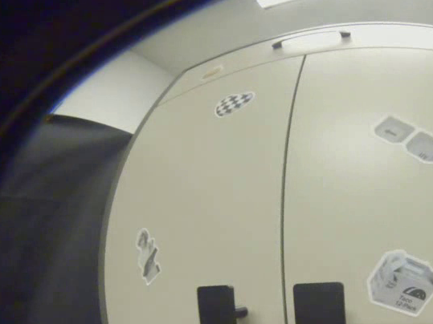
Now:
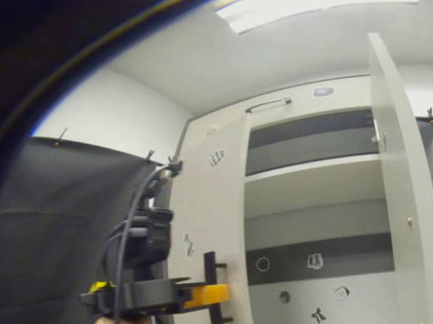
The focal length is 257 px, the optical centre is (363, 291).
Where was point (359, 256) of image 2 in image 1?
hidden
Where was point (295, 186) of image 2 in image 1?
hidden
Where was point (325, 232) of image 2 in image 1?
hidden
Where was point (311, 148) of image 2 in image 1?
hidden
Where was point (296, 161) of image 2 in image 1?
hidden
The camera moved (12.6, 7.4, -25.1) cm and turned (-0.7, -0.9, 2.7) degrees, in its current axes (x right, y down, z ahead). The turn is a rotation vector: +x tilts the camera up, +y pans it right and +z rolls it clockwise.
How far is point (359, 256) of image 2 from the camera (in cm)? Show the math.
Match in image 1: hidden, so can't triangulate
Depth by eye ≈ 70.9 cm
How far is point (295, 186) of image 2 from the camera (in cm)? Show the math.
Match in image 1: hidden, so can't triangulate
Depth by eye ≈ 51.2 cm
